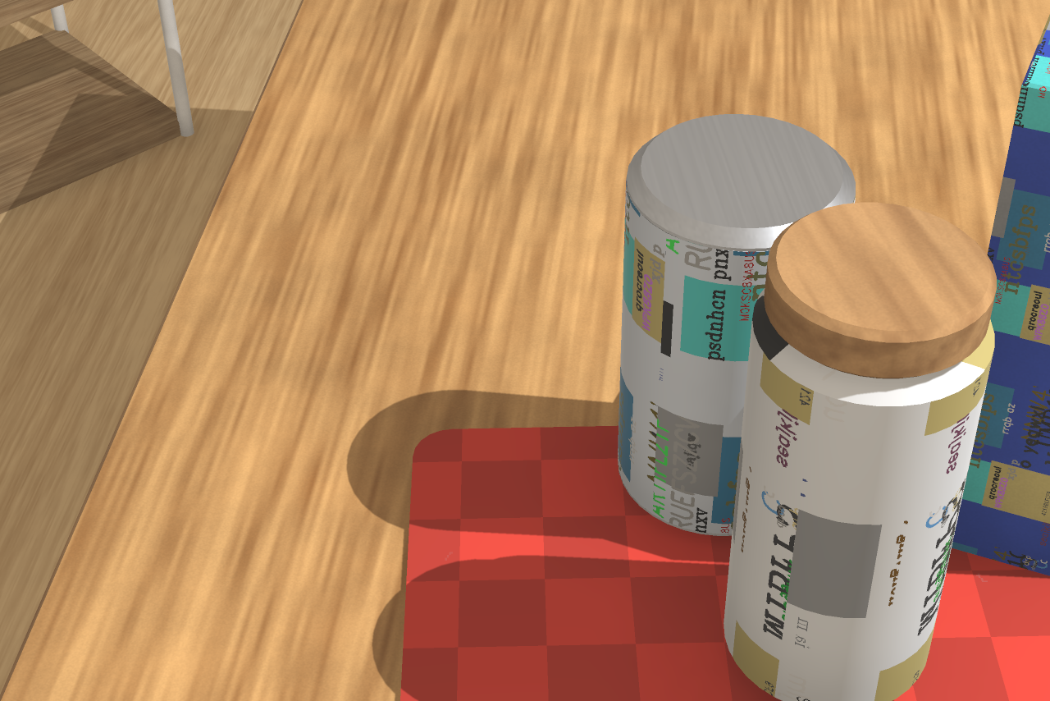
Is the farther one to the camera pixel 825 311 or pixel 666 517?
pixel 666 517

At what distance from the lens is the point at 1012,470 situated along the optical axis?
20.27 inches

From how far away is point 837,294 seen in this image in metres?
0.414

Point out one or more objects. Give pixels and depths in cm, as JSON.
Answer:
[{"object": "jar", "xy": [855, 449], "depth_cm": 42.3}]

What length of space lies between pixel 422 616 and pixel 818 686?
12.3 cm

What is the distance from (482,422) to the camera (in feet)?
1.958

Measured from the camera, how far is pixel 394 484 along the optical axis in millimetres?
574

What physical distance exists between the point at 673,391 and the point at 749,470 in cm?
6.1

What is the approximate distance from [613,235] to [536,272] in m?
0.038

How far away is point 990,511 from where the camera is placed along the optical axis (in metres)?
0.528

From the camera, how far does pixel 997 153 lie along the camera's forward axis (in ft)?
2.359

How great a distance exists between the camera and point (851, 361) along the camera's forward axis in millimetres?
409

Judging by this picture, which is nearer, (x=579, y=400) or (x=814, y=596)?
(x=814, y=596)

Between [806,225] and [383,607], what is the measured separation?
188 mm

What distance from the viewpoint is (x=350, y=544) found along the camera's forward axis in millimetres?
553

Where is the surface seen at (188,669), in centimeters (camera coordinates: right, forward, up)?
(-10.1, 51.5, -9.6)

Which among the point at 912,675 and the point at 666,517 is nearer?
the point at 912,675

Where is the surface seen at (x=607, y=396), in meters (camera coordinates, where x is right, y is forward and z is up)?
(0.029, 0.606, -0.016)
